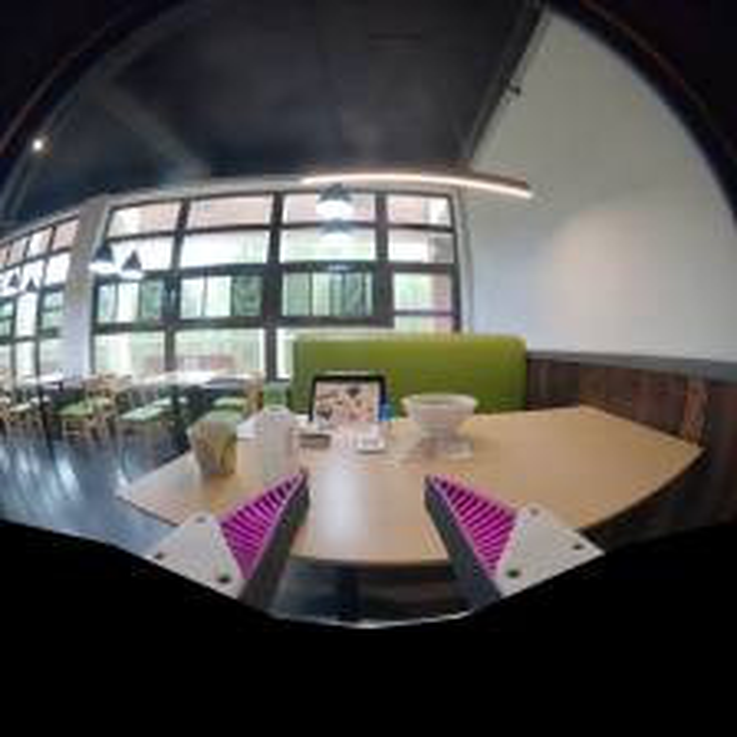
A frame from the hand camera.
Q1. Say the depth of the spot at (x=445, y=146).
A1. approx. 2.36 m

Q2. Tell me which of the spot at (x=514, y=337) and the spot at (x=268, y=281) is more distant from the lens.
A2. the spot at (x=268, y=281)

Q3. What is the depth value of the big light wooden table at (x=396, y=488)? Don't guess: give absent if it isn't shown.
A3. approx. 0.45 m

